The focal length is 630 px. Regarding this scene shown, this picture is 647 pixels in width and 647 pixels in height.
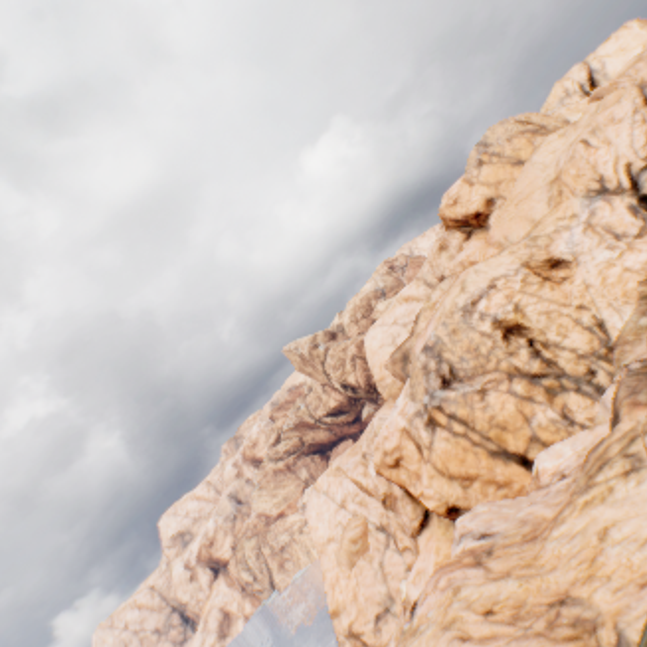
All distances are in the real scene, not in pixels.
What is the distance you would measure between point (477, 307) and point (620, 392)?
60.0 ft

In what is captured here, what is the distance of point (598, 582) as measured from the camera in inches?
921

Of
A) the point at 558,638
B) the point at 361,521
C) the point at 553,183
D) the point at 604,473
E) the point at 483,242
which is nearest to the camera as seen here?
the point at 558,638

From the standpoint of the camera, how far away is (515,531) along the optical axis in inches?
1222

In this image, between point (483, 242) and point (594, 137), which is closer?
point (594, 137)

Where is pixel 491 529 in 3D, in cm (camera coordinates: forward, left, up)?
(3266, -838, -1002)

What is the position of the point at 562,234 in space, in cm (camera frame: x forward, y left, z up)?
(4875, -1843, 708)

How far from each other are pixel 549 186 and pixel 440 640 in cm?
3880

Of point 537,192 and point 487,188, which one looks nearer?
point 537,192

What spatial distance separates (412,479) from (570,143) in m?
30.1

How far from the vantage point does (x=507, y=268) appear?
159 feet

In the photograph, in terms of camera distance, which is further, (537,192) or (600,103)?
(537,192)

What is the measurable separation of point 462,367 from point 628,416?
2046cm

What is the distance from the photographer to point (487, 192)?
66776mm

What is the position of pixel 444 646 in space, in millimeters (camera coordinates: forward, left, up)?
(24498, -4458, -11711)

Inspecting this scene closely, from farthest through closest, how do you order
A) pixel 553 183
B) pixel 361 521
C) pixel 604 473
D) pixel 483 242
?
pixel 361 521
pixel 483 242
pixel 553 183
pixel 604 473

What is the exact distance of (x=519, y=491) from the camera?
155ft

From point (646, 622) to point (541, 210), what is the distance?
3920 centimetres

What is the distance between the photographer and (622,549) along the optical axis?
2397cm

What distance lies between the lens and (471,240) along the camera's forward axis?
67.8 m

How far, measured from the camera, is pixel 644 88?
1786 inches

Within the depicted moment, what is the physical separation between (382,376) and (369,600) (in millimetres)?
24066

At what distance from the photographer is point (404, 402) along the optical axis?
5330cm
